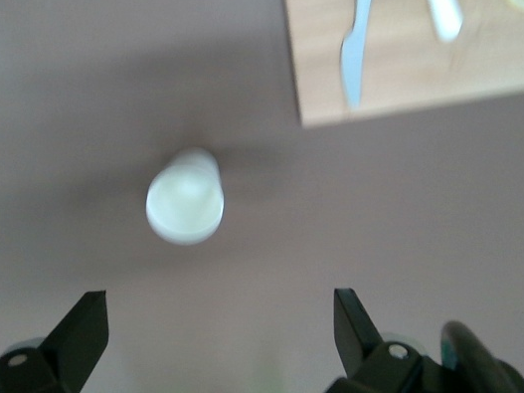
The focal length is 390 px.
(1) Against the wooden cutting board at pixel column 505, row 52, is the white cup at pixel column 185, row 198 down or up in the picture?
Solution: down
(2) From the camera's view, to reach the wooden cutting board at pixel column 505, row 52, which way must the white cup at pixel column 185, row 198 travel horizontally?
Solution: right
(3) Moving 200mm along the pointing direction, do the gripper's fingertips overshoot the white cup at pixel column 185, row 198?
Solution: nope
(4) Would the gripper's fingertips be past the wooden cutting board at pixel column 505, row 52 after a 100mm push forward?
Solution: nope
